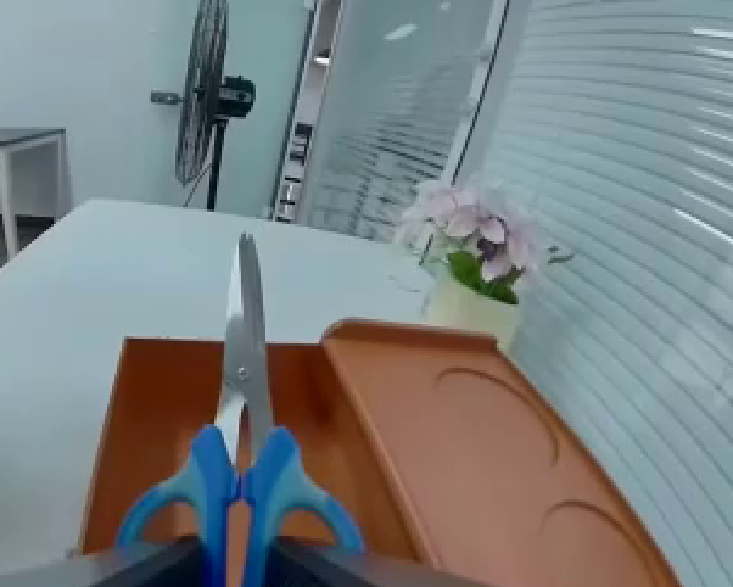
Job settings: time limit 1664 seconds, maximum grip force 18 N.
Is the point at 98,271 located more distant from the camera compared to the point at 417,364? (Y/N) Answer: Y.
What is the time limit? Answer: 1664 seconds
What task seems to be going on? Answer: The scissors seem to be being put into or taken out of an open orange-brown box.
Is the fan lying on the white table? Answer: No, it's on a stand behind the table.
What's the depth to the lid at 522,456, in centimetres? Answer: 19.1 centimeters.
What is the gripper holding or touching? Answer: It appears to be holding a pair of scissors with blue handles.
